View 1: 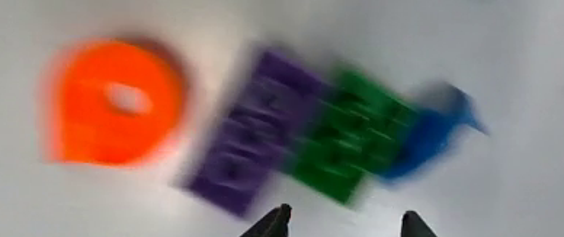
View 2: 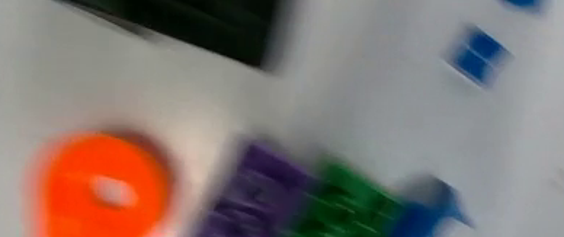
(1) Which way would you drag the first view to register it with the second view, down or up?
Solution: down
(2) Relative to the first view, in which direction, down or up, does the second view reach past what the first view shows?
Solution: up
